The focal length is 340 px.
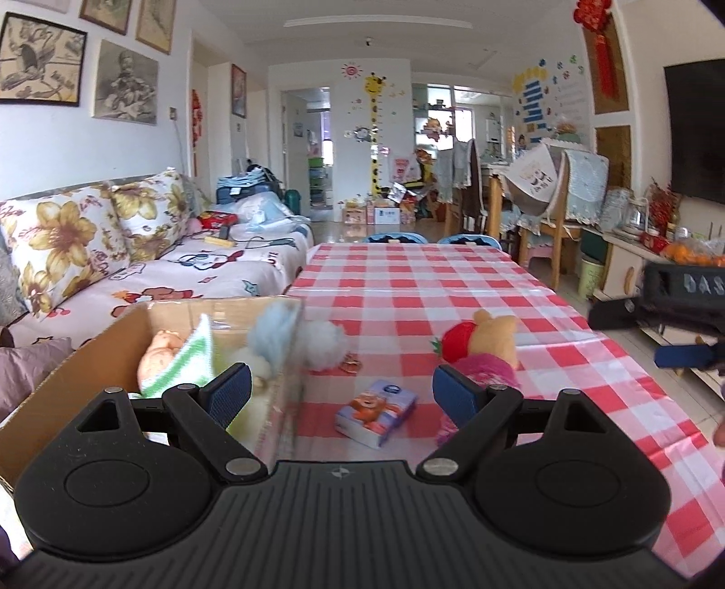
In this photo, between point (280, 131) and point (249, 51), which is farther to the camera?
point (280, 131)

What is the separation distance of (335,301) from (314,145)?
457.8cm

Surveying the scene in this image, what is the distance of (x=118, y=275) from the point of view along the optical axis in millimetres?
935

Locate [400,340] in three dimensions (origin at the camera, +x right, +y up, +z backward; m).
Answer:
(0.073, -0.065, -0.458)

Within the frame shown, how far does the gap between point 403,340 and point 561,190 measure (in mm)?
1601

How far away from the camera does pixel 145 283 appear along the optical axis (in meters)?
0.92

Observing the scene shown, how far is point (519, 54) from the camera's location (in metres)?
2.44

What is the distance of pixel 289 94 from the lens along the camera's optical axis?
3.85 m

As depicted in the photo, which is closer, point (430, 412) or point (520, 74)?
point (430, 412)

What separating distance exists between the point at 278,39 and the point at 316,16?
576 millimetres

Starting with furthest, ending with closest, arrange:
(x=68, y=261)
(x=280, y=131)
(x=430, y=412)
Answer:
(x=280, y=131) > (x=68, y=261) > (x=430, y=412)

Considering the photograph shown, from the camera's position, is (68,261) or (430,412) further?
(68,261)

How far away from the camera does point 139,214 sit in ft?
3.51

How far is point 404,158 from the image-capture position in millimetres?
3934

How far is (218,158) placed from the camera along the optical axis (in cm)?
256.0

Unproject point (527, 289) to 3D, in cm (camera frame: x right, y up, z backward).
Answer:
(36.9, 0.6, -63.3)

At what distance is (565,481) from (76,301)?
3.422ft

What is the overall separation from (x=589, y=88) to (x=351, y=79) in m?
2.87

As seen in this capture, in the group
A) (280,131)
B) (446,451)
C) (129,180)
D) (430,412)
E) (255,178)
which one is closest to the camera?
(446,451)

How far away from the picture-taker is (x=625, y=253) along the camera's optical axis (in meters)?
1.18

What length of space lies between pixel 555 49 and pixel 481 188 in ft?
5.09

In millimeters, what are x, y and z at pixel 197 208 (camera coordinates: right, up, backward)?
(-815, 454, -1699)

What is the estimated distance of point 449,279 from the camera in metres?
0.69
